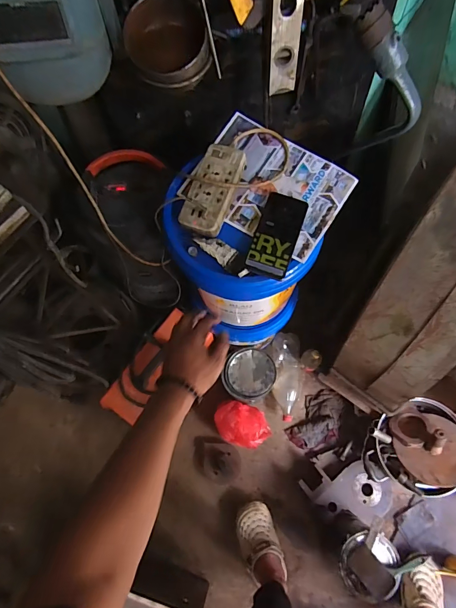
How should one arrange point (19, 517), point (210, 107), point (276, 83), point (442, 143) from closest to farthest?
point (276, 83) < point (210, 107) < point (19, 517) < point (442, 143)

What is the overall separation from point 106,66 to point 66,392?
40.36 inches

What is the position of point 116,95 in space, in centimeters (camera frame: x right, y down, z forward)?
(-26.2, -49.5, 87.8)

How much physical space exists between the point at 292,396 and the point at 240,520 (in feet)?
1.423

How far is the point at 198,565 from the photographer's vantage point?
1.138 metres

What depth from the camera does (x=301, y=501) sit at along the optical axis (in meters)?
1.188

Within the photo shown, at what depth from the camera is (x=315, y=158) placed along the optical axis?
71.1 centimetres

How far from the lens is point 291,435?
1.237 m

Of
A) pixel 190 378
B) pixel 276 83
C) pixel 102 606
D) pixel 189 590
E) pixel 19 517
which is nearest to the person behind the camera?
pixel 102 606

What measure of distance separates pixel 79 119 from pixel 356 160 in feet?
3.104

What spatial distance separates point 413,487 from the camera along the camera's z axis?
1.087m

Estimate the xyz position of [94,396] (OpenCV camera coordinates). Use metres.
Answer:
(-0.487, 0.339, 1.314)

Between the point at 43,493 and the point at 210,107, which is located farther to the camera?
the point at 43,493

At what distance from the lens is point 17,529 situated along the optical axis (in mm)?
1271

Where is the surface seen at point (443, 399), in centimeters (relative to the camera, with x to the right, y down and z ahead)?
(83.0, 36.6, 130.9)

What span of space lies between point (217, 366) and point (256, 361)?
0.646m

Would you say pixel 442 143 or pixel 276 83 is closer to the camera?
pixel 276 83

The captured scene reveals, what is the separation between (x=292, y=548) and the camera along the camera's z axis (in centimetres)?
116.1

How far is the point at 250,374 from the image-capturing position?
111.5cm

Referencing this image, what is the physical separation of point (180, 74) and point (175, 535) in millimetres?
1256

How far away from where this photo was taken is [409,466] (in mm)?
1085

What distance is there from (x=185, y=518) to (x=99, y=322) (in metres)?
0.775

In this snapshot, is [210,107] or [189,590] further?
[189,590]
